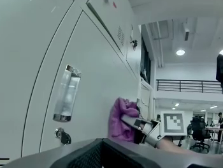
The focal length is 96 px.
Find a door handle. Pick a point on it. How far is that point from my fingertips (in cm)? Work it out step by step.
Where the fingertips would meet: pixel (108, 136), depth ~ 11.0 cm
Door handle: pixel (63, 94), depth ~ 17.6 cm
Forward = object depth - fingertip depth = 17.6 - 11.0 = 6.6 cm
Right of the fingertips ~ -8.0 cm
Down from the fingertips ~ -4.8 cm
Total distance = sqrt(forward**2 + right**2 + down**2) = sqrt(6.6**2 + (-8.0)**2 + (-4.8)**2) = 11.4 cm
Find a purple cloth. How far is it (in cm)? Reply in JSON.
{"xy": [116, 124], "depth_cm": 29.6}
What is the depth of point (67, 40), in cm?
17.3
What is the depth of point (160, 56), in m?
4.996
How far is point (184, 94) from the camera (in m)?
4.738
